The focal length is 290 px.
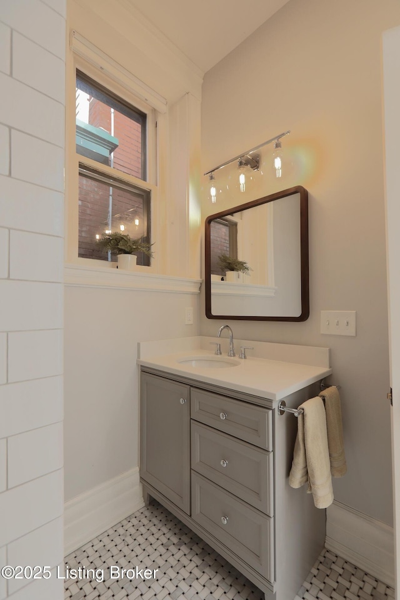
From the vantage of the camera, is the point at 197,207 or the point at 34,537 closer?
the point at 34,537

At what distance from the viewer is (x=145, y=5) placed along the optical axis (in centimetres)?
172

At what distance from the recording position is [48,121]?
516 millimetres

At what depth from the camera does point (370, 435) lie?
1342 mm

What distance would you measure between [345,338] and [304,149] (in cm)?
103

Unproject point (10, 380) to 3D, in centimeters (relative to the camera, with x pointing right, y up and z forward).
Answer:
(-30, -13, 46)

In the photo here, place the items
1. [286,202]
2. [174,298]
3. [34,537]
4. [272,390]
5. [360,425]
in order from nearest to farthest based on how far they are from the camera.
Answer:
[34,537] < [272,390] < [360,425] < [286,202] < [174,298]

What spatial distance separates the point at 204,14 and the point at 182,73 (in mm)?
353

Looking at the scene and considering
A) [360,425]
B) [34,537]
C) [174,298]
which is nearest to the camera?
[34,537]

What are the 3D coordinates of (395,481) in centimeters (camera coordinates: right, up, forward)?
(59, -55, 88)

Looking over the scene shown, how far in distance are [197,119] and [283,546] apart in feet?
8.42

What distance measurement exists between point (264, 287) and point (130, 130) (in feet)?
4.98

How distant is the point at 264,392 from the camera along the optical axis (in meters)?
1.11

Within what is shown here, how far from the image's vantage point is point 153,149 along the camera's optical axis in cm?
224

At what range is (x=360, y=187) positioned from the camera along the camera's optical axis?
4.57 ft

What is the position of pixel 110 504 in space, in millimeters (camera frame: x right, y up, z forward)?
(-488, -1121, 1601)

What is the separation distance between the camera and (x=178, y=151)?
7.19ft

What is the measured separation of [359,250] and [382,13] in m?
1.08

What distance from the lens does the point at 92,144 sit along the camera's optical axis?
190 cm

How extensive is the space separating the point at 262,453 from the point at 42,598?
0.82 meters

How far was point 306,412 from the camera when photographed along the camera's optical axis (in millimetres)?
1137

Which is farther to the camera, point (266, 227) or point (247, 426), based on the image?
point (266, 227)

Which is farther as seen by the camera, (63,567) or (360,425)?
(360,425)
